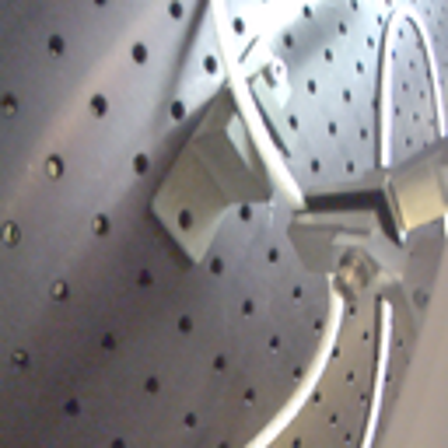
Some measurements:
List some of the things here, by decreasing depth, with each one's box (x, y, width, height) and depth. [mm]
- white cable: [378, 7, 70, 161], 256 mm
- gray metal bracket: [150, 42, 140, 220], 149 mm
- white cable: [210, 0, 94, 210], 134 mm

